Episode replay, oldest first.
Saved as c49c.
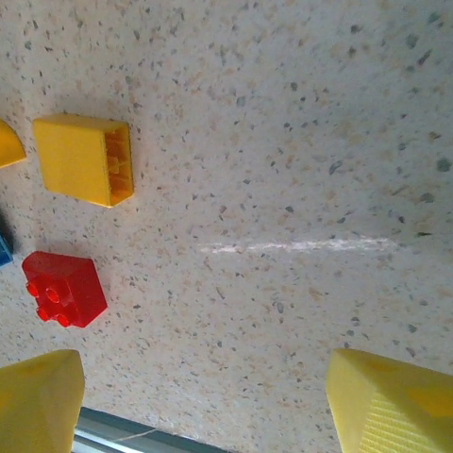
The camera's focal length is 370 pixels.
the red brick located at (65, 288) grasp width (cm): 4
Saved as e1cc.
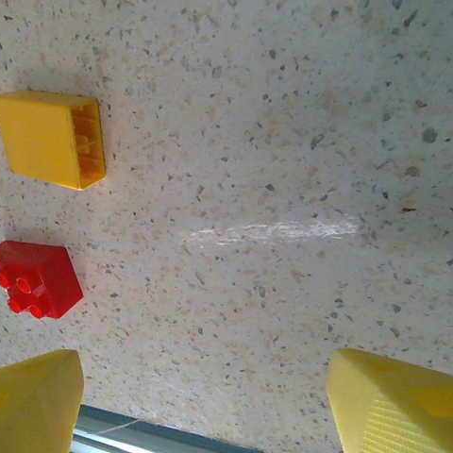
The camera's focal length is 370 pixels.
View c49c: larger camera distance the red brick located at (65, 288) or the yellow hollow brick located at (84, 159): red brick
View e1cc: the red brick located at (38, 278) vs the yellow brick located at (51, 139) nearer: yellow brick
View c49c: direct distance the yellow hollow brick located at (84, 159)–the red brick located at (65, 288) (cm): 7
